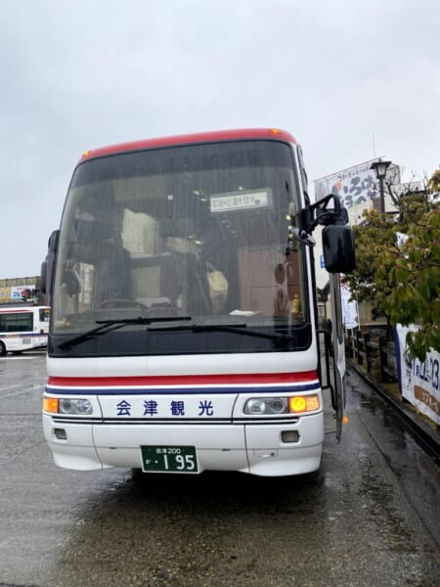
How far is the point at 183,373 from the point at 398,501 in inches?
92.7

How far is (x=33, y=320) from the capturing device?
84.9 feet

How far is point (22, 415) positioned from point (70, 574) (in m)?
6.32

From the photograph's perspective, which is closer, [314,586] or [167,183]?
[314,586]

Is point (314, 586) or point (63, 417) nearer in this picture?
point (314, 586)

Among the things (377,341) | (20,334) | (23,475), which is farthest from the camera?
(20,334)

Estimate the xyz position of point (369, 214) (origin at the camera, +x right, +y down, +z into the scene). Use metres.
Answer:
(4.14, -2.18, 12.81)

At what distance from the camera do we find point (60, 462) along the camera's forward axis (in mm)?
3848

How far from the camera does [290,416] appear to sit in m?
3.35

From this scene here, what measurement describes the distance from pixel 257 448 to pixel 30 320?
987 inches

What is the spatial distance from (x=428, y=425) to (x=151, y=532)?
14.5 ft

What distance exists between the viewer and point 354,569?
9.77ft

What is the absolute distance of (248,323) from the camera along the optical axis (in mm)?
3438

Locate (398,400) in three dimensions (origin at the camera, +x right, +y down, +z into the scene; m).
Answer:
(3.15, 1.89, 8.16)

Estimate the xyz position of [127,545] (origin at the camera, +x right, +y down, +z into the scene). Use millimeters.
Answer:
(-675, 1839, 3373)

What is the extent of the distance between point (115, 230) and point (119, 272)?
15.1 inches

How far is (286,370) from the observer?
3.37 meters

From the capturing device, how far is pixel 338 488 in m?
4.46

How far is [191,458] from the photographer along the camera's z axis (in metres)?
3.45

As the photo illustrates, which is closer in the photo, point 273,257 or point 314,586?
point 314,586

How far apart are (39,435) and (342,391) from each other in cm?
473

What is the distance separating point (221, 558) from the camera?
3.15 metres

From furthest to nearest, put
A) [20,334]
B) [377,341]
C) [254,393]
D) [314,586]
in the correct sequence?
[20,334] > [377,341] > [254,393] > [314,586]
